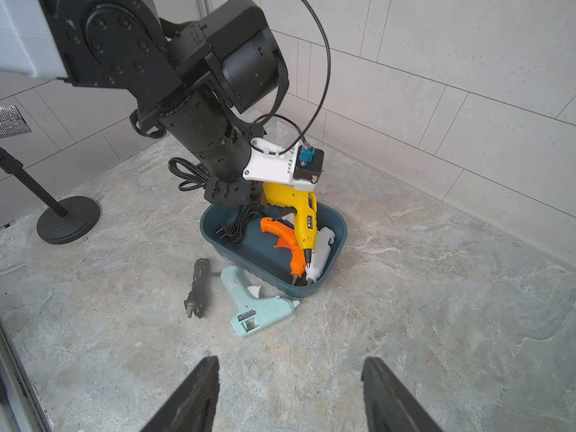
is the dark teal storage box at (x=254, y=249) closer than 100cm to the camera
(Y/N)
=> Y.
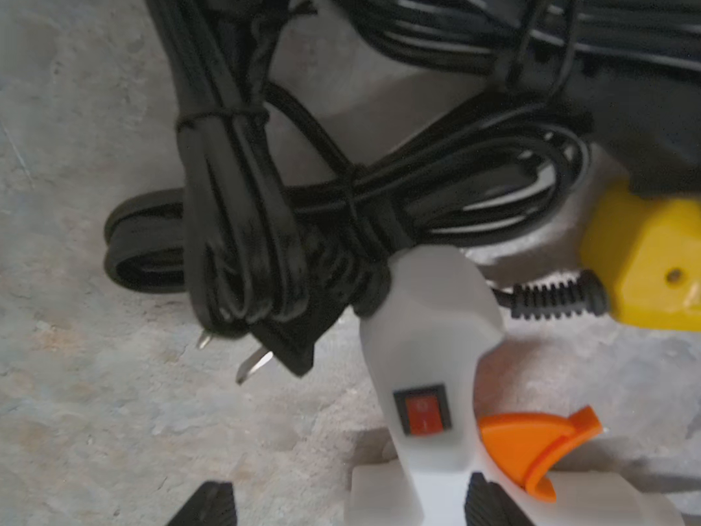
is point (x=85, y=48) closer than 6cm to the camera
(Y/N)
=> N.
